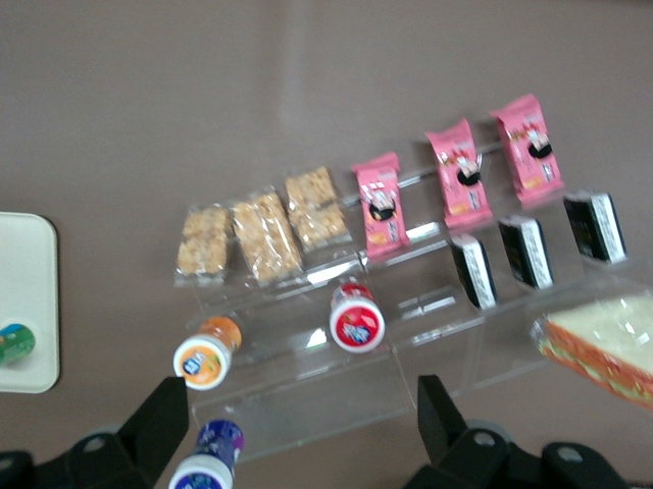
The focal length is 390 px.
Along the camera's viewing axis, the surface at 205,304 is 56.8 cm out.
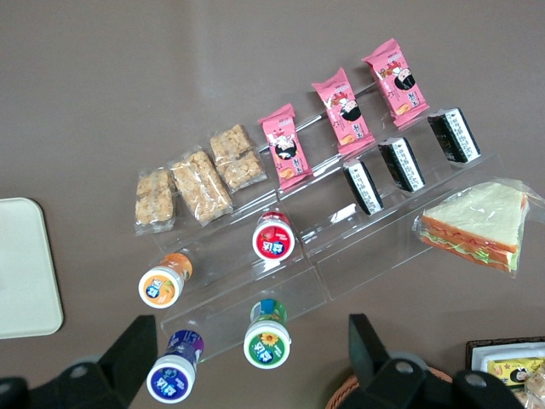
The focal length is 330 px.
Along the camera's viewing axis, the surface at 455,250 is 40.2 cm out.
